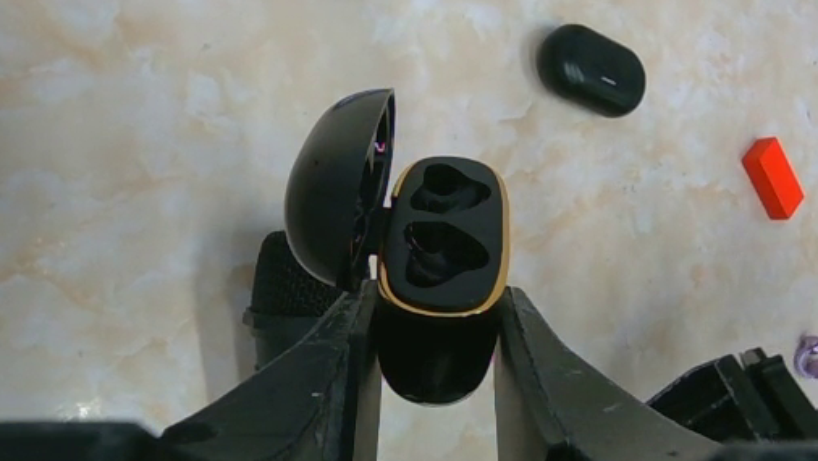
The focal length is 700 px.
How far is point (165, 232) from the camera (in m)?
0.263
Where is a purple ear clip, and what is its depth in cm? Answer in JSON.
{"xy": [815, 367], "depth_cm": 47.5}
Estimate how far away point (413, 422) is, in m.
0.316
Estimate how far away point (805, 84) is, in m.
0.498
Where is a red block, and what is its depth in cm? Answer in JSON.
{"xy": [763, 160], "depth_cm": 44.6}
